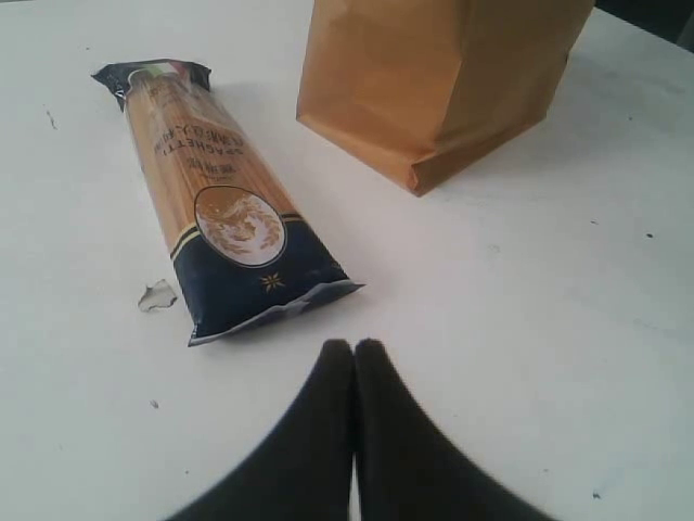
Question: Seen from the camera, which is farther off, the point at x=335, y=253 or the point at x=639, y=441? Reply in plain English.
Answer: The point at x=335, y=253 is further.

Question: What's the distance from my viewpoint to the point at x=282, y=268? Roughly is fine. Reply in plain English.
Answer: That's 299 mm.

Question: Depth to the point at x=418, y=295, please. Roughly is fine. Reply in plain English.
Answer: The camera is 328 mm from the point at x=418, y=295.

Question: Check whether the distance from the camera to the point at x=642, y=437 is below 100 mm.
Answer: No

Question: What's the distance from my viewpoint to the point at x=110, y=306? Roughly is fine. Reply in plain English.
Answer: Somewhere near 291 mm.

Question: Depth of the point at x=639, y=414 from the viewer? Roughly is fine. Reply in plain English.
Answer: Maybe 284 mm.

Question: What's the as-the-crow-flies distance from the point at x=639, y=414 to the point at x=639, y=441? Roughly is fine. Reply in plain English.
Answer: Around 17 mm, point to point.

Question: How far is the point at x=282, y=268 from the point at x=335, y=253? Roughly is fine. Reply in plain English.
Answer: My estimate is 56 mm.

